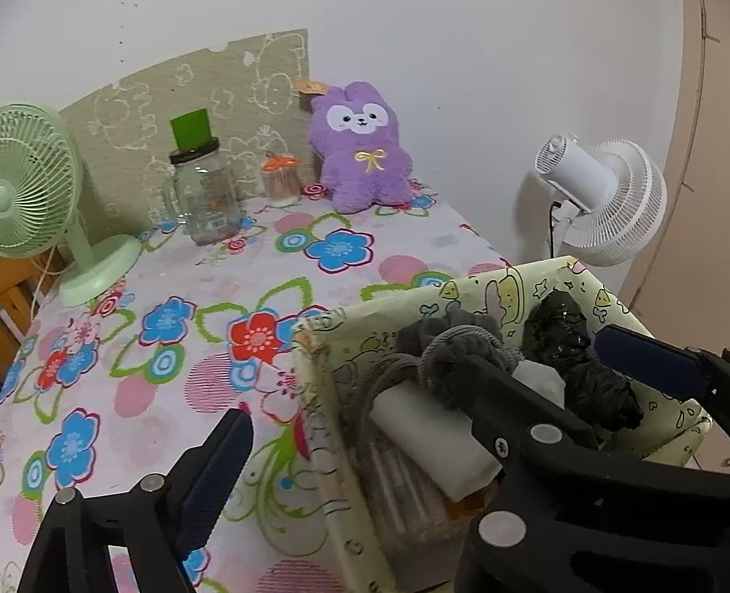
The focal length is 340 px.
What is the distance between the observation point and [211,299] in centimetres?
35.4

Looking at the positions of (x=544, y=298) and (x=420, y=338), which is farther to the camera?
(x=544, y=298)

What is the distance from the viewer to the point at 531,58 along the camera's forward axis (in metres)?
0.512

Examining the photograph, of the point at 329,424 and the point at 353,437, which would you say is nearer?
the point at 329,424

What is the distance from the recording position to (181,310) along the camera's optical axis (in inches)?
13.55

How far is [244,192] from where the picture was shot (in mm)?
559

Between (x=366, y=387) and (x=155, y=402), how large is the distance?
0.663 ft

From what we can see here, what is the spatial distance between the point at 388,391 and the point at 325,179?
38.0cm

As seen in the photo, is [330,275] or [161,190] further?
[161,190]

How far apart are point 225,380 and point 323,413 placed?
0.167m

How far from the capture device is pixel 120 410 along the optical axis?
244mm

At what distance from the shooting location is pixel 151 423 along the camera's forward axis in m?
0.236

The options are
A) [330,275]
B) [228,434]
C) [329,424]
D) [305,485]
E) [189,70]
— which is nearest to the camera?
[228,434]

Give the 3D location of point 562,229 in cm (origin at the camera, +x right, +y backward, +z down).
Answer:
(40.0, -60.4, -14.4)

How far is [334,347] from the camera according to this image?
7.40 inches

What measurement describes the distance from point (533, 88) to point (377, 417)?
0.723 metres

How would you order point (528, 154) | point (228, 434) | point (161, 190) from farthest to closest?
point (528, 154) > point (161, 190) > point (228, 434)

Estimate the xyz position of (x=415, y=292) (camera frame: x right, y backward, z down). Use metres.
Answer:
(0.028, -0.187, -0.002)

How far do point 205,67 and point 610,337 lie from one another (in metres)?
0.596

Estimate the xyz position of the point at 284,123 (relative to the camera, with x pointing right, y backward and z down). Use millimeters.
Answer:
(-135, -508, -290)

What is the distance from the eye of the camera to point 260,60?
428 mm

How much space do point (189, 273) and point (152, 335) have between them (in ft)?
0.357

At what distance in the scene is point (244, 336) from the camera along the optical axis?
308mm
